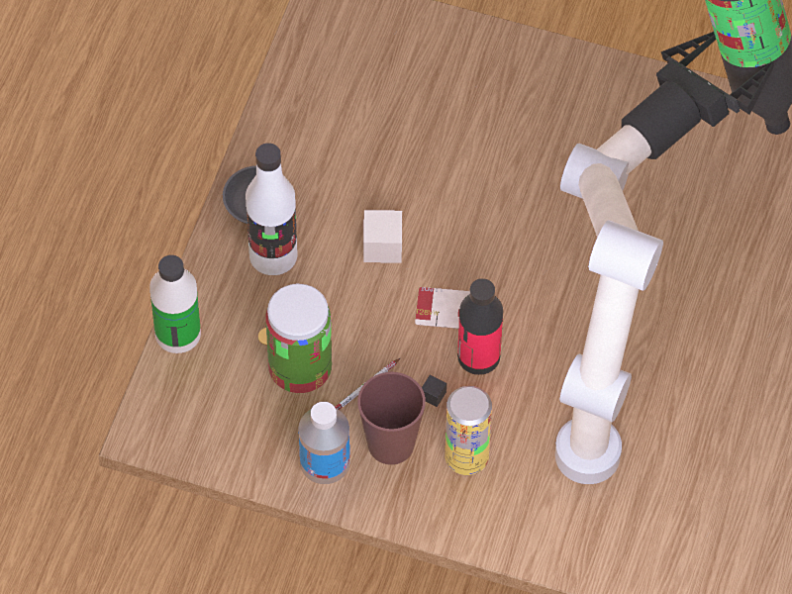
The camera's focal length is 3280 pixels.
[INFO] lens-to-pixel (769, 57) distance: 3.93 m.
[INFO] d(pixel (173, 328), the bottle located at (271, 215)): 0.18 m.
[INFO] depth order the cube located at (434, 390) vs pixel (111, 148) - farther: Pixel (111, 148).
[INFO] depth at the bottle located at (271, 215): 3.97 m.
